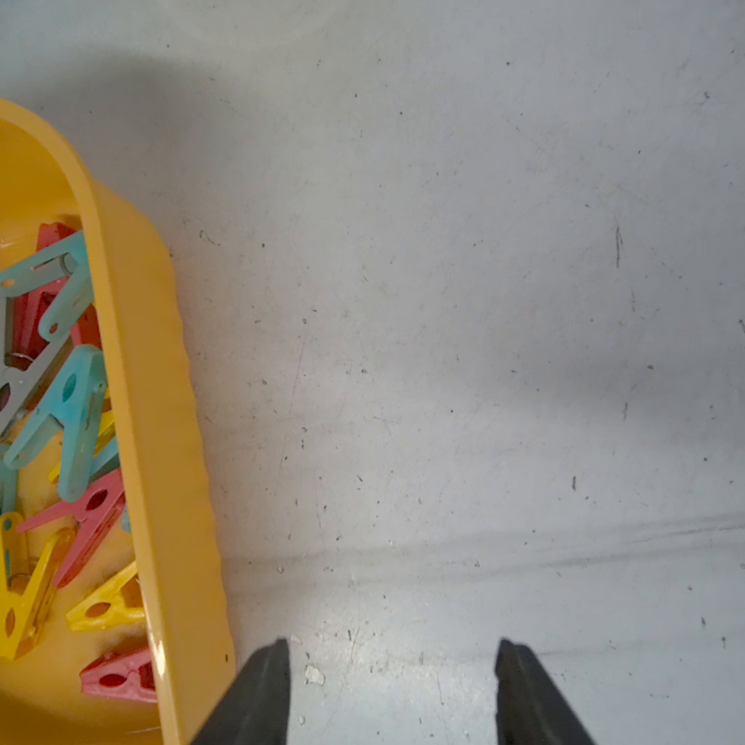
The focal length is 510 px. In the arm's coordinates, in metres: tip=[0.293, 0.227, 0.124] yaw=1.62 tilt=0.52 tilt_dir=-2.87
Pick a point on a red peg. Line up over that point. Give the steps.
Red peg: pixel (119, 676)
Going straight down, the gripper lands at: (434, 532)
Offset right in the picture ≈ -0.130 m
Offset up in the picture ≈ -0.059 m
Picture right, in the arm's axes = (cos(yaw), sin(yaw)) = (cos(1.62), sin(1.62)) = (-0.049, 0.999)
Picture up, in the arm's axes = (-sin(yaw), cos(yaw)) = (-0.999, -0.049)
Move = offset right * picture right + offset up * picture up = -0.130 * (-0.049, 0.999) + (-0.059) * (-0.999, -0.049) = (0.065, -0.127) m
Goal = tip + move = (0.293, 0.227) + (0.065, -0.127) = (0.358, 0.100) m
Length of the move = sqrt(0.065^2 + (-0.127)^2) = 0.143 m
Lined up to begin with (within 0.02 m)? 0.143 >= 0.02, so no
